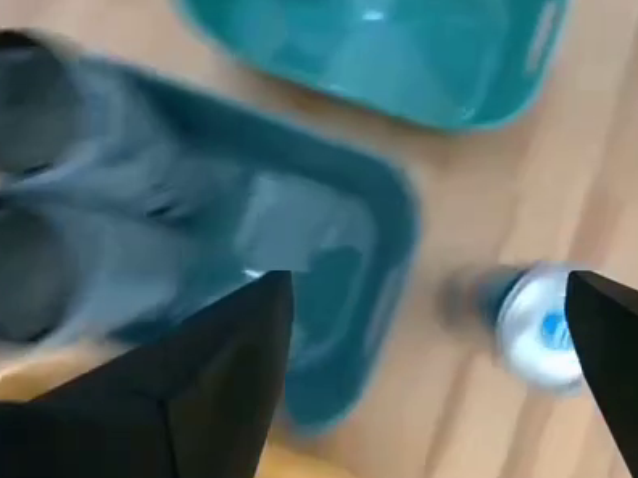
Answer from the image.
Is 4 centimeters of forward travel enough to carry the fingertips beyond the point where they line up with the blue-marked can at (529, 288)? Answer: no
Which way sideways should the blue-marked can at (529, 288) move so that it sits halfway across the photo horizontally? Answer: left
